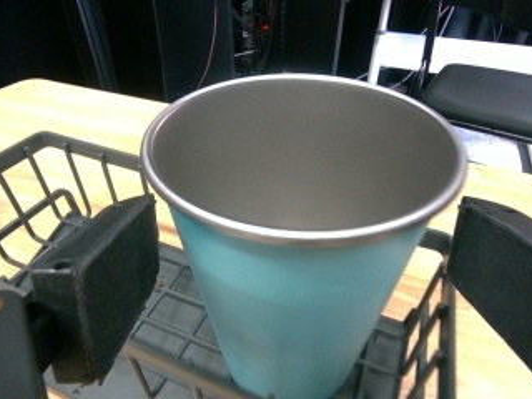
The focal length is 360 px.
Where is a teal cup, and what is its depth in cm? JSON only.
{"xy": [305, 167], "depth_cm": 14.2}
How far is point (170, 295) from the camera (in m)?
0.207
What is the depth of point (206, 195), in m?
0.126
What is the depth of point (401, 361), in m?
0.177
